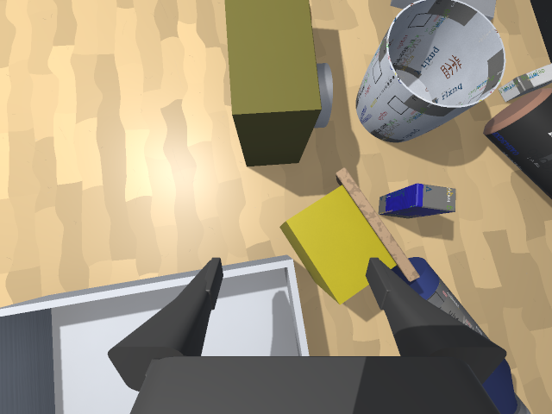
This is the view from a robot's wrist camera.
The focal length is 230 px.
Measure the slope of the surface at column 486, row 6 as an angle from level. 0 degrees.
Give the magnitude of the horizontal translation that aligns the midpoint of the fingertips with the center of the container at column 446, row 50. 19cm.
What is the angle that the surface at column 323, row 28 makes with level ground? 0 degrees.
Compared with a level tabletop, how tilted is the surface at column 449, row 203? 0 degrees.
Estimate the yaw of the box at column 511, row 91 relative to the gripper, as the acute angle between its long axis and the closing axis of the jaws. 22 degrees.
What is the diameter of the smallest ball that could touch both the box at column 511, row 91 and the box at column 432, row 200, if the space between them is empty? 16cm.
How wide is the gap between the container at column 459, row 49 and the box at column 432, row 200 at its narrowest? 5cm.
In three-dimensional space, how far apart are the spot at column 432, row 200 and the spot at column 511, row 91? 19cm.
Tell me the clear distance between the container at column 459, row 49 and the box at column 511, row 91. 8cm.
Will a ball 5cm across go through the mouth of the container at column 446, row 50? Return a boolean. True
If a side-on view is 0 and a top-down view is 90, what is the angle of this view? 82 degrees.
